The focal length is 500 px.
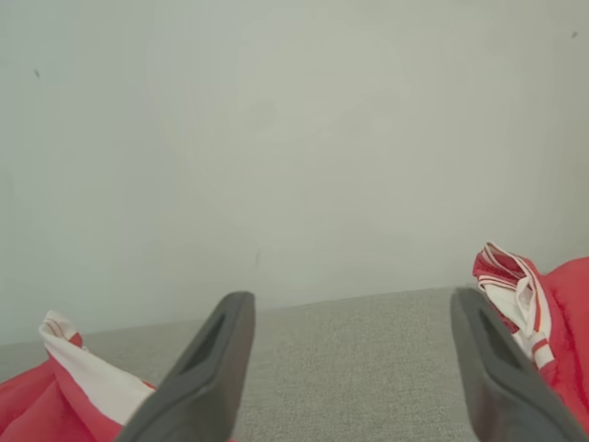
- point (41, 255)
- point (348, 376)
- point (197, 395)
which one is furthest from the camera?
point (41, 255)

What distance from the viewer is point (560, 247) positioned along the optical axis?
57.6 cm

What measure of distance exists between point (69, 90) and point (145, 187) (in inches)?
4.93

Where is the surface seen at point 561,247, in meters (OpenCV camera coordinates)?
(0.332, 0.029, 0.576)

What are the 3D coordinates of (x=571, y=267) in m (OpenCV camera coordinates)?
(0.218, 0.034, 0.361)

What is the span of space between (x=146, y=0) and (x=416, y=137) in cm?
31.3

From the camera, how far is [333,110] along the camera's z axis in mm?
571

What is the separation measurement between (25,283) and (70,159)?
178 millimetres

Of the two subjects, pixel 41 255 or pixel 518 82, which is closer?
pixel 518 82

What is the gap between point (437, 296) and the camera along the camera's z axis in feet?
1.410

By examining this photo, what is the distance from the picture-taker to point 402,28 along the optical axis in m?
0.541

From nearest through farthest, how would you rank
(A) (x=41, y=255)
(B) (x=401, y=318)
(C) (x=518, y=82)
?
(B) (x=401, y=318) → (C) (x=518, y=82) → (A) (x=41, y=255)

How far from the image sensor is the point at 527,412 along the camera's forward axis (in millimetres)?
68

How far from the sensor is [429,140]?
566 millimetres

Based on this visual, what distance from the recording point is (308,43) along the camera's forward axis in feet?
1.825

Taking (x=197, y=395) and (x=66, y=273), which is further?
(x=66, y=273)

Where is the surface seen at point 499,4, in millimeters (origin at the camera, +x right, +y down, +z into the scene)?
(215, -227, 523)

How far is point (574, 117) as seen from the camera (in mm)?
539

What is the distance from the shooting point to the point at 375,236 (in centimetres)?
60.2

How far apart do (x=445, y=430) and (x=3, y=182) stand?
59.0cm

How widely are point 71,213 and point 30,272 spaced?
0.102 metres

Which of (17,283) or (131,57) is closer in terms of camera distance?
(131,57)

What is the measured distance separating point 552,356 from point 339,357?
0.493ft
